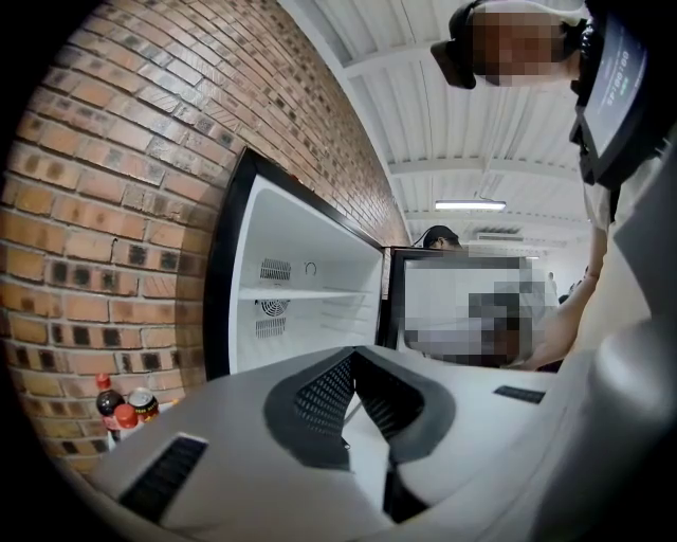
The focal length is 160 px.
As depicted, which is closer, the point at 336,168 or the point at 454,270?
the point at 454,270

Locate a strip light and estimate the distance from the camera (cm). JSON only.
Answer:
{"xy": [470, 203], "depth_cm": 237.8}

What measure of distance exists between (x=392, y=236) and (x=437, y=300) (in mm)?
1792

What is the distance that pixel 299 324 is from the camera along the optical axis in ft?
1.319

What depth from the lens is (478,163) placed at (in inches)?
66.40

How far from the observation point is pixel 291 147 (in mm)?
507

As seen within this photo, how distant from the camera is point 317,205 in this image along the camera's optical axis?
17.6 cm

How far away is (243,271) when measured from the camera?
276mm

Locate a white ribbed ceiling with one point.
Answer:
(498, 127)

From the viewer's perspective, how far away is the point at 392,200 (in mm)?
2063

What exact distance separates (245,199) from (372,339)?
417mm

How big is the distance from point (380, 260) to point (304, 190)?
1.024 feet

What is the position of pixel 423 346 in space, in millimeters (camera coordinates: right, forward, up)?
(186, 358, -201)

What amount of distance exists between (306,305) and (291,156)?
0.540 meters

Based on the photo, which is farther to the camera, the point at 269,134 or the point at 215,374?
the point at 269,134

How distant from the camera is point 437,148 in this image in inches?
68.20

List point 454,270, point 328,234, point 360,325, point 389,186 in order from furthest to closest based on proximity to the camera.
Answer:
point 389,186 > point 360,325 > point 454,270 > point 328,234

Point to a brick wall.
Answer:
[127, 192]

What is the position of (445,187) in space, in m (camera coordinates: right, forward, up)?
(1.644, 2.345, 1.350)

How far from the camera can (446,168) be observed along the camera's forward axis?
1884mm
